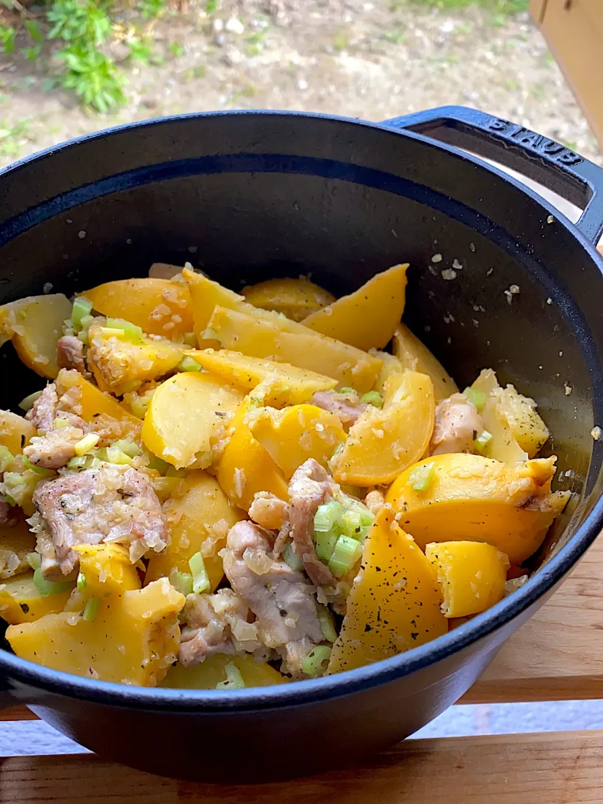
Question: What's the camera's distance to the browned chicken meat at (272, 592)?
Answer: roughly 0.38 m

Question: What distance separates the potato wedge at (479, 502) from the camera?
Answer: roughly 0.39 m

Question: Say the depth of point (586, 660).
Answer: roughly 0.41 m

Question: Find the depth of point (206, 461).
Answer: roughly 0.42 m

